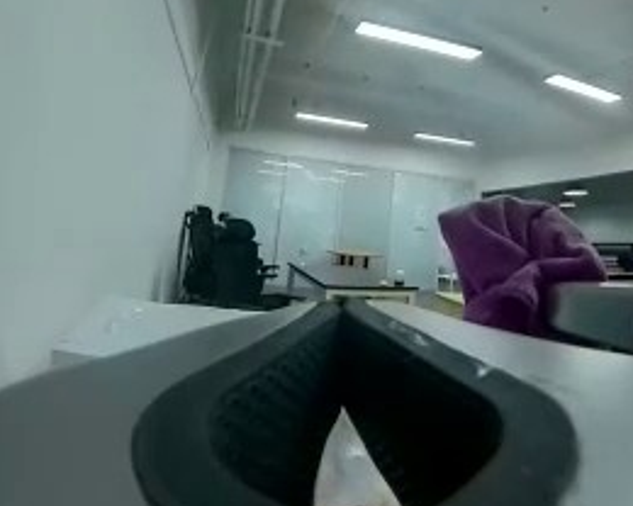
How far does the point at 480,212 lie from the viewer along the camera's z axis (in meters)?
0.203

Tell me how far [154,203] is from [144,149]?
0.579 meters

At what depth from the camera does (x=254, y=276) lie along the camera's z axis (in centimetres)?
296.3

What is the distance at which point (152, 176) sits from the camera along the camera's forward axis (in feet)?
6.902

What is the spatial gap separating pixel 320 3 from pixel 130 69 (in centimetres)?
314.7

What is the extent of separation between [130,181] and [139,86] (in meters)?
0.457

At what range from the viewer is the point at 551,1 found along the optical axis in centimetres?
268.7

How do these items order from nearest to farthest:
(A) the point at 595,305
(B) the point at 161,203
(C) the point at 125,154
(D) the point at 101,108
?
(A) the point at 595,305 < (D) the point at 101,108 < (C) the point at 125,154 < (B) the point at 161,203

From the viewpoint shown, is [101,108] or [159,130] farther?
[159,130]

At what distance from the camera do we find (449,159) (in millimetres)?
5661

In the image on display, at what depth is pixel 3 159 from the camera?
2.024 ft

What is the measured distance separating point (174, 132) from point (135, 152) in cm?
95.7

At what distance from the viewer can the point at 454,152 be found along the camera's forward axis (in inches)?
222.18

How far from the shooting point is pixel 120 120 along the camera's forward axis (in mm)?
1302

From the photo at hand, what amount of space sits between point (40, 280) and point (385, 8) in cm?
402.7

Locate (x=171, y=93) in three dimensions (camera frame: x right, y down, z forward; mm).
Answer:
(-953, -971, 2110)

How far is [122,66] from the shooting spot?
3.842 feet

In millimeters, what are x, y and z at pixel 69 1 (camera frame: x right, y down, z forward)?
(-622, -556, 648)

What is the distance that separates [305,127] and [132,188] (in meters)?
4.217

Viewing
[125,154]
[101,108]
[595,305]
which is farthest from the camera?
[125,154]

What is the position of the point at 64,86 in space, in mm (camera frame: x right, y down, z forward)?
(-674, -387, 788)

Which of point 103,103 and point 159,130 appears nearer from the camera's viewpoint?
point 103,103

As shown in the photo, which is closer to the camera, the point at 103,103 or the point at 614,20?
the point at 103,103
